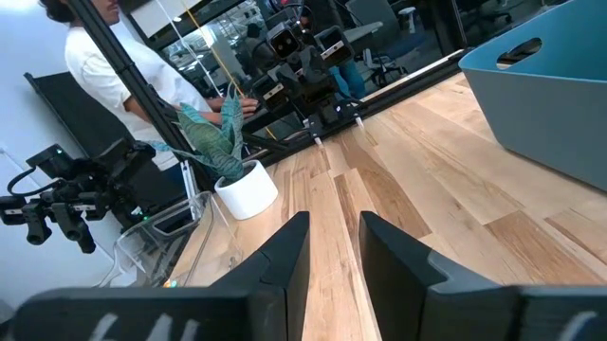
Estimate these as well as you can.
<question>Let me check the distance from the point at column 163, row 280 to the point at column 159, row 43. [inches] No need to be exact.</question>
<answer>Roughly 158 inches in a straight line.</answer>
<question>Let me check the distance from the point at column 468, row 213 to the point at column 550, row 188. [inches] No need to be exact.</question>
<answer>Roughly 3 inches in a straight line.</answer>
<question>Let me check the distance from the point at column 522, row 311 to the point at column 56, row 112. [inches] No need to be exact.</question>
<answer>Roughly 137 inches in a straight line.</answer>
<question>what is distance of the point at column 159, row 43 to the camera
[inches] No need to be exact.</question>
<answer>147 inches, roughly.</answer>
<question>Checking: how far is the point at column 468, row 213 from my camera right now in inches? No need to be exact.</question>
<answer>It's roughly 13 inches from the lens.</answer>
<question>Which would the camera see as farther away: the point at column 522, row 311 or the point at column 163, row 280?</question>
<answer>The point at column 163, row 280, I'd say.</answer>
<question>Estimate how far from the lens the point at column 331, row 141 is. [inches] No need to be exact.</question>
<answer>28 inches, roughly.</answer>
